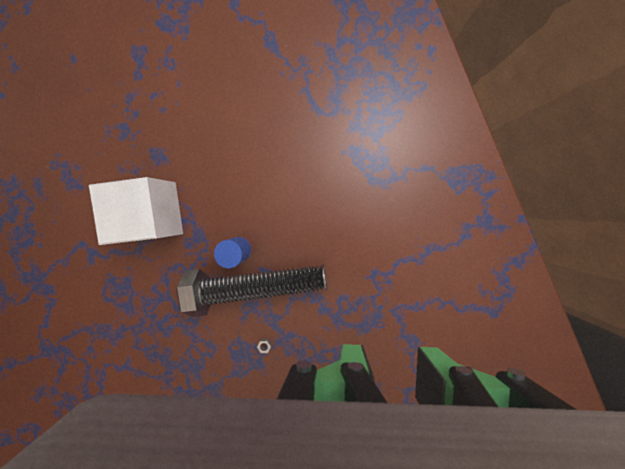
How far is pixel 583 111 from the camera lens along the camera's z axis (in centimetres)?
49.2

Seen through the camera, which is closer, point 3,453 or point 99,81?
point 99,81

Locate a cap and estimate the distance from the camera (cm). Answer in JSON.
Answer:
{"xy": [232, 252], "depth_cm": 22.4}

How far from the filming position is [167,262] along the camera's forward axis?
0.256 m

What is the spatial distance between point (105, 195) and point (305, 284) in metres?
0.148

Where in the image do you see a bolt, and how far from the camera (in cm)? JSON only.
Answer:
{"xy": [244, 287], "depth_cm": 22.8}

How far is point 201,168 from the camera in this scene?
24.8cm

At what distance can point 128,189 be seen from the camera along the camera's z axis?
21.1 centimetres

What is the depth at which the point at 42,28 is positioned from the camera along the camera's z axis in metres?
0.248

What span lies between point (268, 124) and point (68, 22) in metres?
0.176

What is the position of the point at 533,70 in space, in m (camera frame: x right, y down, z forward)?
(0.385, -0.285, 0.552)

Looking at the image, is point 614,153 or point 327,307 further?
point 614,153

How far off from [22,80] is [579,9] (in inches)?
25.51

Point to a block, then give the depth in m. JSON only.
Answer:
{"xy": [135, 210], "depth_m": 0.212}

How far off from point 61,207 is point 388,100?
0.273 metres

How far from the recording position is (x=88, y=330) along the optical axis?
0.264 meters

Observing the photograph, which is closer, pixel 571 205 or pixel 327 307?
pixel 327 307

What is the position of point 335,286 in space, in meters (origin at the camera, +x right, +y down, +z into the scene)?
(0.018, 0.041, 0.249)

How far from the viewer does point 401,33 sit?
0.760 feet

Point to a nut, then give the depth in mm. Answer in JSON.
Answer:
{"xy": [263, 349], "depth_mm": 253}

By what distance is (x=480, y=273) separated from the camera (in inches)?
9.50
